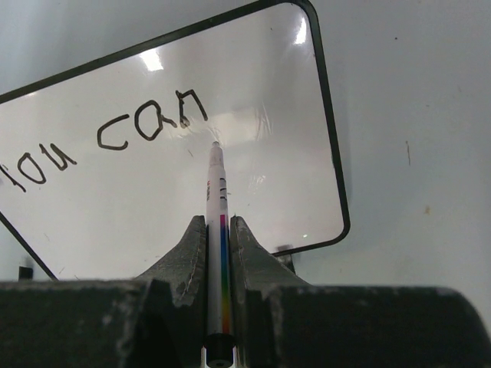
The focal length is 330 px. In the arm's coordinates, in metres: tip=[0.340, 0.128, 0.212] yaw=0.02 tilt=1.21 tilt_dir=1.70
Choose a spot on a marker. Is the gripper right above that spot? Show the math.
Marker: at (216, 184)
Spot straight below the gripper: (221, 223)
Error right in the picture ~ -0.004 m
Error up in the picture ~ 0.020 m
Picture right, in the arm's axes = (cos(yaw), sin(yaw)) = (cos(0.02), sin(0.02)) = (1.000, 0.020)
Picture up, in the arm's axes = (-sin(yaw), cos(yaw)) = (-0.020, 1.000)
Move = error right * picture right + error up * picture up = -0.004 * (1.000, 0.020) + 0.020 * (-0.020, 1.000) = (-0.004, 0.020) m
Target = tip + move = (0.340, 0.128) + (-0.004, 0.020) = (0.336, 0.148) m
Length of the move = sqrt((-0.004)**2 + 0.020**2) = 0.02040 m
Lined up (within 0.02 m)? 0.02040 >= 0.02, so no
